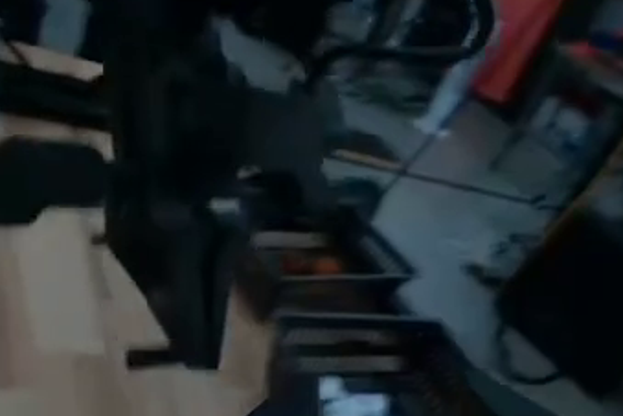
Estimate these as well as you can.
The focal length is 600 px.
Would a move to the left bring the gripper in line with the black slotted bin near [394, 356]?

No

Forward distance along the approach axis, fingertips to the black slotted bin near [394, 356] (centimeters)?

31.6

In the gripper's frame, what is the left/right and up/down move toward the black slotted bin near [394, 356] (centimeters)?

3.8 to the right, 15.2 down

